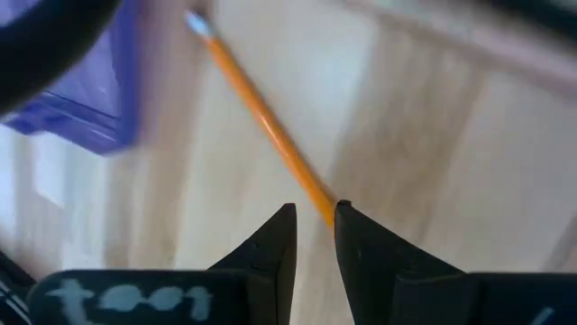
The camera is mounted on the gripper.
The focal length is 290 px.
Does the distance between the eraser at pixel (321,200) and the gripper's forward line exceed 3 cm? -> no
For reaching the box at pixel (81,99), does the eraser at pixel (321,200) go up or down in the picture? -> up
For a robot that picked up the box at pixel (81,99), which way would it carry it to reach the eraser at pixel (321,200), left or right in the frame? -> right
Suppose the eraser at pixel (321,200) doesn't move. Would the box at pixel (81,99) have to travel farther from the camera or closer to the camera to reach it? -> closer
